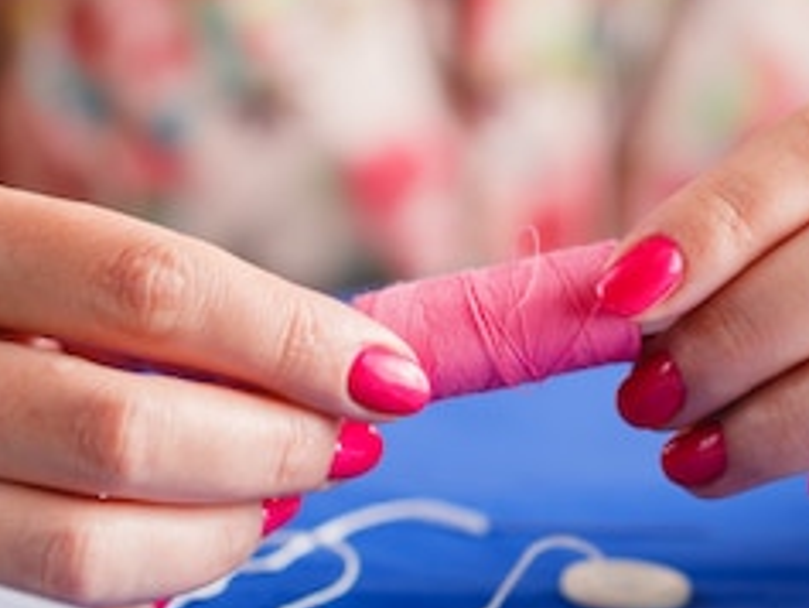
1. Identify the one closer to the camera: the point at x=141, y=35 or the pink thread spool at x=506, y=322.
pink thread spool at x=506, y=322
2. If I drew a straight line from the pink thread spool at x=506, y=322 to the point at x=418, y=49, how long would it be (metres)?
0.40
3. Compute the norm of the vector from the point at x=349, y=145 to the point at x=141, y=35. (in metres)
0.07
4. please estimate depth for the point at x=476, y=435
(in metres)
1.04
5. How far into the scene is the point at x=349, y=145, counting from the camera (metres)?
1.21
